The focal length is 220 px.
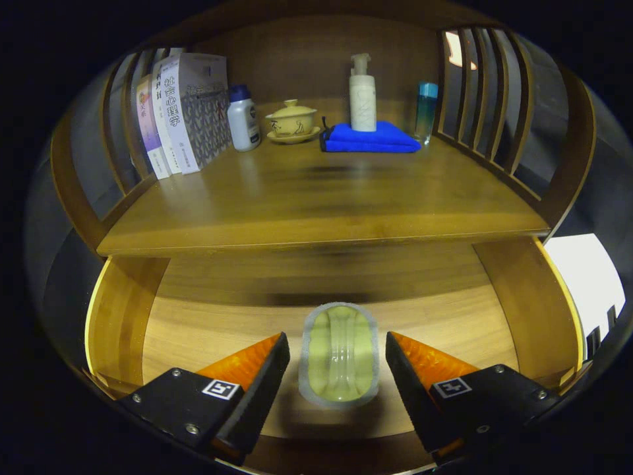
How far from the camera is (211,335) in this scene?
0.203 meters

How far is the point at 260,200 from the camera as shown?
0.189m

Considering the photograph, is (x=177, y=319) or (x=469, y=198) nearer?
(x=469, y=198)

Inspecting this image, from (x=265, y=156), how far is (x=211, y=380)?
299 mm

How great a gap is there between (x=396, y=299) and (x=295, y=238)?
0.151 meters

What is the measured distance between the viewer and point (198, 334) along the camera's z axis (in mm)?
203

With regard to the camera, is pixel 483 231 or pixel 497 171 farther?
pixel 497 171

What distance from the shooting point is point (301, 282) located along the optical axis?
0.828 ft

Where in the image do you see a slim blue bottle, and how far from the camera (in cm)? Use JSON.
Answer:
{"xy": [426, 111], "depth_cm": 27.0}

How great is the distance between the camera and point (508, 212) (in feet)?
0.506

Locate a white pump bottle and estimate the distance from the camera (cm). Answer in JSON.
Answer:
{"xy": [362, 95], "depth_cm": 26.9}

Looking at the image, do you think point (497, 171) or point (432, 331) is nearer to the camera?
point (432, 331)

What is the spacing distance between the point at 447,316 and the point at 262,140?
427 millimetres

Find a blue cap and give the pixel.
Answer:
(239,92)

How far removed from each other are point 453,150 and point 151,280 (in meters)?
0.547

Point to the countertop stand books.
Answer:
(181, 112)

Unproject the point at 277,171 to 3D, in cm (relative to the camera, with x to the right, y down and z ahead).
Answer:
(-4.6, -8.7, 23.6)

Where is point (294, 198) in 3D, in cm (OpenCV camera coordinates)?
(-2.0, -3.9, 18.6)

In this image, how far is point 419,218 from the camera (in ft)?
0.505

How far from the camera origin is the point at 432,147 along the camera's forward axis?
29.9 cm

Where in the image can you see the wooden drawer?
(119,310)

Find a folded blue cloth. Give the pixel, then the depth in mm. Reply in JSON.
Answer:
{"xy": [372, 138], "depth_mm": 260}

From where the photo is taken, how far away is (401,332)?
19.1 cm
